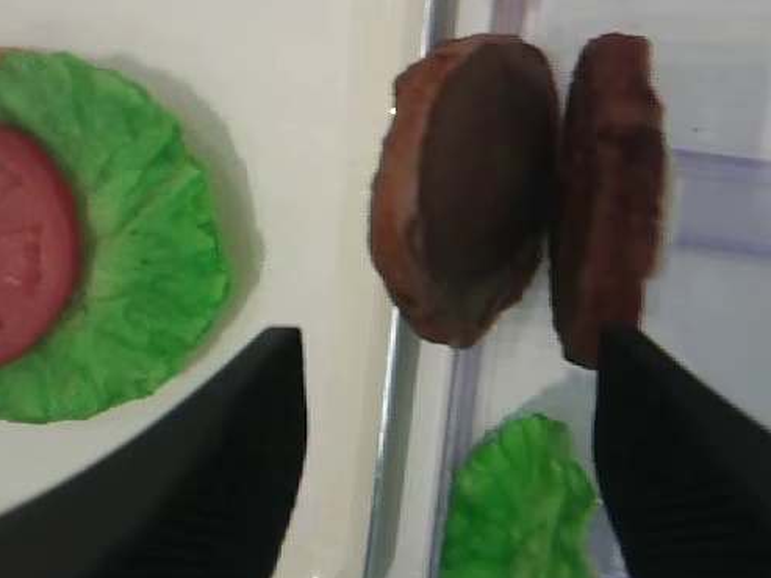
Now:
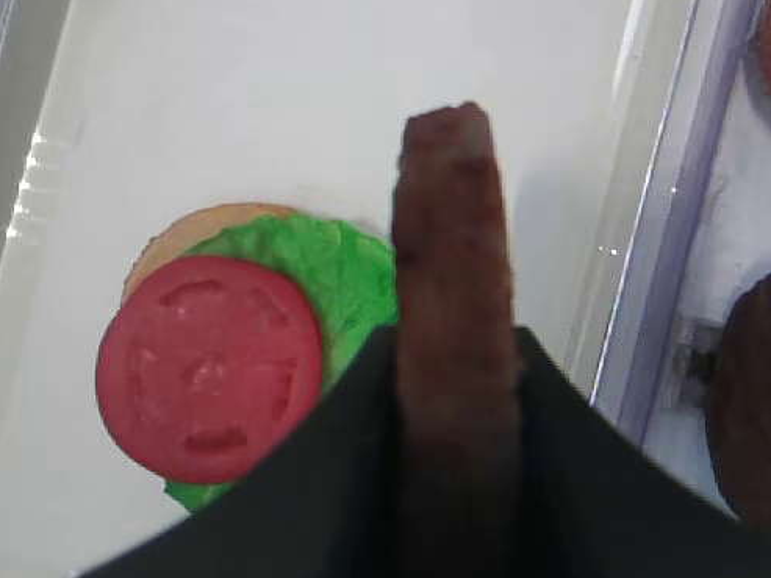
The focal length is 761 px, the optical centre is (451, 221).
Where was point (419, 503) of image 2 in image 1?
moved
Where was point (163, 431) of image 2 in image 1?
out of view
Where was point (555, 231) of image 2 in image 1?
[354, 41]
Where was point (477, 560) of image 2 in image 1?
moved
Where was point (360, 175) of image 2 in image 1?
out of view
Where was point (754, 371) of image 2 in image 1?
[570, 172]
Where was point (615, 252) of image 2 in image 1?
hidden
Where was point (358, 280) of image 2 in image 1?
[105, 124]
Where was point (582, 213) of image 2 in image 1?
[383, 14]
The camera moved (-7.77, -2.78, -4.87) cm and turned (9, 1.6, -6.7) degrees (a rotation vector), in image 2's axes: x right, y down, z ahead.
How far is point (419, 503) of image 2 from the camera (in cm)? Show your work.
In image 1: it moved, so can't triangulate
Depth: about 8.6 cm
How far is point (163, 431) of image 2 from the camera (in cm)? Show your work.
In image 1: out of view, so can't triangulate
Depth: about 27.4 cm
